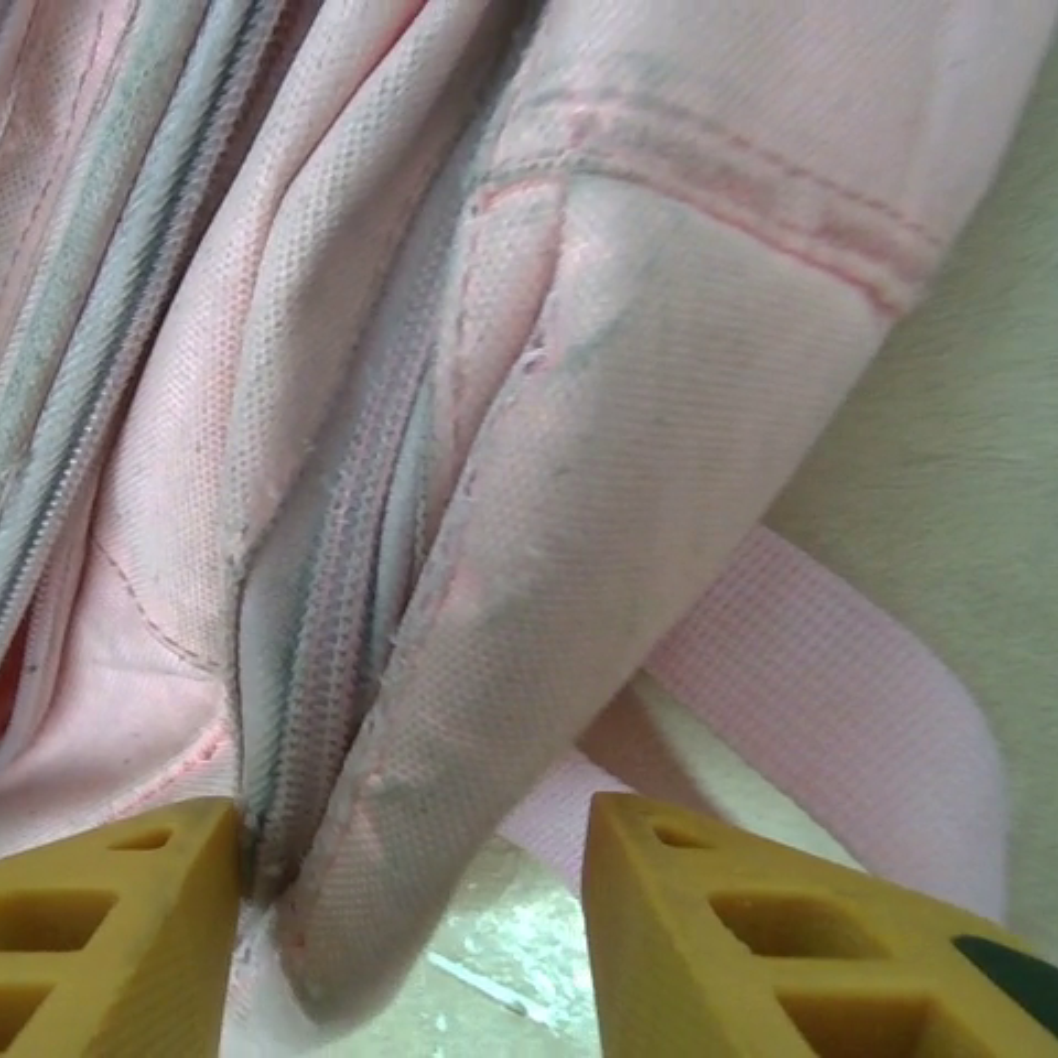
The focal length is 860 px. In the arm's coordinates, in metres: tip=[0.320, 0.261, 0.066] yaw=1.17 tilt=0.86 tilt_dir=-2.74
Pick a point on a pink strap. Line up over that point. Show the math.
Pink strap: at (836, 684)
Where the gripper would land: (427, 853)
Offset right in the image: about 0.031 m
Offset up in the image: about 0.016 m
Image right, in the arm's axes = (cos(yaw), sin(yaw)) = (cos(1.17), sin(1.17)) = (0.390, 0.921)
Image up, in the arm's axes = (-sin(yaw), cos(yaw)) = (-0.921, 0.390)
Move = offset right * image right + offset up * image up = 0.031 * (0.390, 0.921) + 0.016 * (-0.921, 0.390) = (-0.003, 0.035) m
New position = tip + move = (0.320, 0.261) + (-0.003, 0.035) = (0.317, 0.296) m
Length of the move = sqrt((-0.003)^2 + 0.035^2) = 0.035 m
Already lined up (within 0.02 m)? 0.035 >= 0.02, so no
